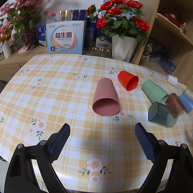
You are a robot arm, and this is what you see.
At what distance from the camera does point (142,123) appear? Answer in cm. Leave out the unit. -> 25.5
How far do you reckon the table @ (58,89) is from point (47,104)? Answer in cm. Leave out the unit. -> 7.2
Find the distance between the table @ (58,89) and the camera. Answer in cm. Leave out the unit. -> 30.8
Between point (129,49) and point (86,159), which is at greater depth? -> point (129,49)
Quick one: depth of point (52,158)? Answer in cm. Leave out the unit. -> 6.0
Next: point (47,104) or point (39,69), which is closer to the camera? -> point (47,104)
